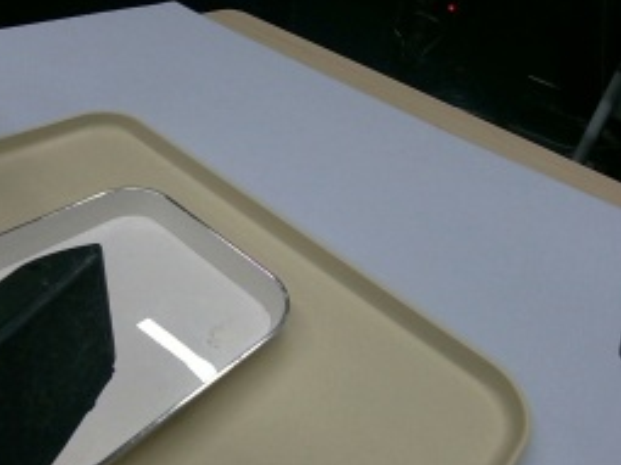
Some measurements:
How far back from the lens is the tray located at x=378, y=415 in metres? Just the number. 0.254
what is distance of the dish located at x=171, y=293 to the camera
Measure in metres. Just the number. 0.298
Is point x=334, y=327 or point x=364, y=101 the nearer one? point x=334, y=327
For this image, determine the depth of point x=23, y=315. Measure in metres. Just the number. 0.066
